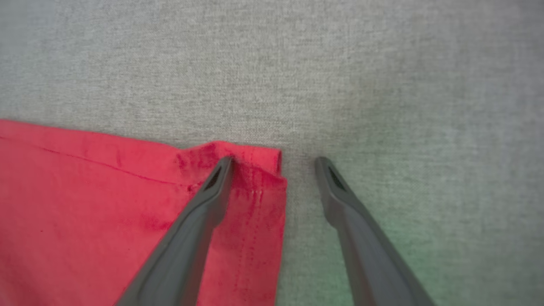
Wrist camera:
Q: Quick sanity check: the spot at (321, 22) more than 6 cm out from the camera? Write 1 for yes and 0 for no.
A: 1
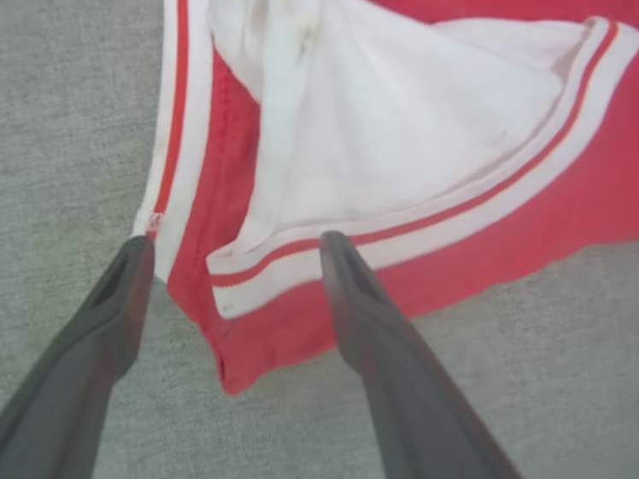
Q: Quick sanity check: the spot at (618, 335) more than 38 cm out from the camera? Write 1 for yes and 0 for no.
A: 0
